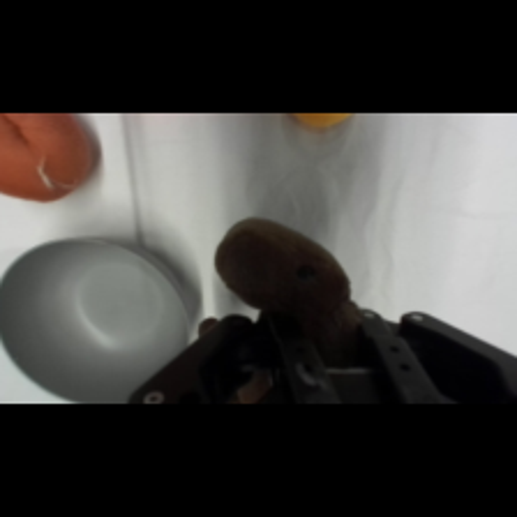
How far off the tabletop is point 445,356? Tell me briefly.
It's 19.8 cm up.

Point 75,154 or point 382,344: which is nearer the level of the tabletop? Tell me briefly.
It's point 75,154.

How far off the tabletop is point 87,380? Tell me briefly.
It's 3.6 cm up.

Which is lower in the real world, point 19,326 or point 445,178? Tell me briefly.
Point 445,178 is lower.

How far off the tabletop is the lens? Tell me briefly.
The camera is at 28.6 cm.

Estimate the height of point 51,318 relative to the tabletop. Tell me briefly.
Its height is 2.3 cm.

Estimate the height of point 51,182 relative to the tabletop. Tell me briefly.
Its height is 5.8 cm.

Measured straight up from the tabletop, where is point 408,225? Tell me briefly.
It's 0.0 cm up.

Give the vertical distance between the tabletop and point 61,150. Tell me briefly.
It's 5.1 cm up.

